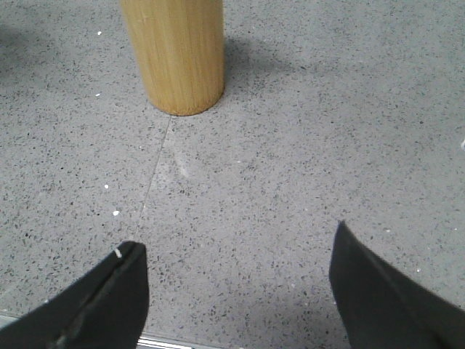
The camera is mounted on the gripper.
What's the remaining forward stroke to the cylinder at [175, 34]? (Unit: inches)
7.3 in forward.
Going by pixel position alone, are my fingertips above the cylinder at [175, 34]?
No.
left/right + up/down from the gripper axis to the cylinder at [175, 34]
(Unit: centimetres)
Shift 4.5 cm left and 6.9 cm up.
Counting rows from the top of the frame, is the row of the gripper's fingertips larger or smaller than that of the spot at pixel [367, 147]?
The row number is larger for the gripper's fingertips.
